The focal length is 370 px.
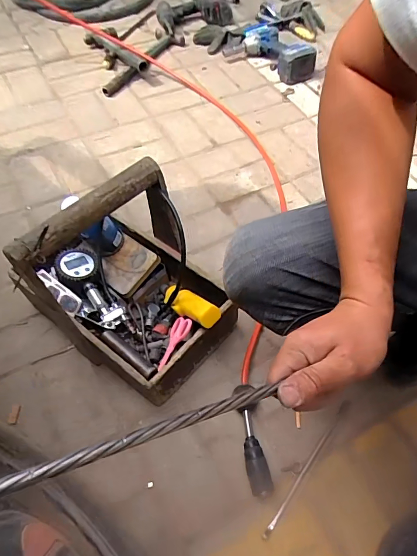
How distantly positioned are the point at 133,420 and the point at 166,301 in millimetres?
215

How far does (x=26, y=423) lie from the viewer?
24.71 inches

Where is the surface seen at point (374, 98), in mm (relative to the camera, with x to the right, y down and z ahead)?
(136, -142, 312)

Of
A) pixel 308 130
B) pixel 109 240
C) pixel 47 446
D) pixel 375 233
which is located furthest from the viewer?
pixel 308 130

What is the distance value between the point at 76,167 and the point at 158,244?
40.2 cm

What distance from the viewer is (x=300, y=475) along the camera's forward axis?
54.3 centimetres

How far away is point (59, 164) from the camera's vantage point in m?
1.048

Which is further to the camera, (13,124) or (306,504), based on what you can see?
(13,124)

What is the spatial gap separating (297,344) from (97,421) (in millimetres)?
463

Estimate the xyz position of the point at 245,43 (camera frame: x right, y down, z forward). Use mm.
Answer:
(132, -717, 1296)

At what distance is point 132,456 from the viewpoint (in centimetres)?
58.8

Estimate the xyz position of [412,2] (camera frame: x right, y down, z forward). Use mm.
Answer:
(123, -160, 234)

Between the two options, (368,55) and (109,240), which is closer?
(368,55)

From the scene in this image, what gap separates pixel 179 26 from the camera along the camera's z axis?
4.631 feet

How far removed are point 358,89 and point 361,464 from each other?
0.518m

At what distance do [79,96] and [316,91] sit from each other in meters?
0.699

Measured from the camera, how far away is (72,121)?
1.152m

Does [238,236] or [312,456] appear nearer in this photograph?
[238,236]

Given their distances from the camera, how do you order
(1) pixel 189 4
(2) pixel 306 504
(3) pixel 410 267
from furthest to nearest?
(1) pixel 189 4 > (2) pixel 306 504 > (3) pixel 410 267

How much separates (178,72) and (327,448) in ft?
3.930

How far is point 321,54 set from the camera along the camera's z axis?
1.259 metres

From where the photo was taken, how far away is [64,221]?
520mm

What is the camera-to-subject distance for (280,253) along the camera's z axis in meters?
0.431
